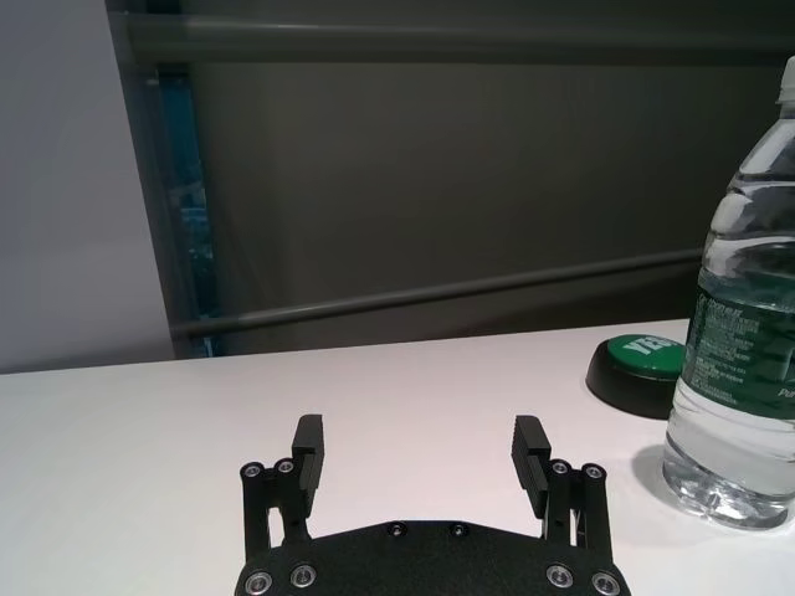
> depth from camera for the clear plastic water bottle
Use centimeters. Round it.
Roughly 25 centimeters.
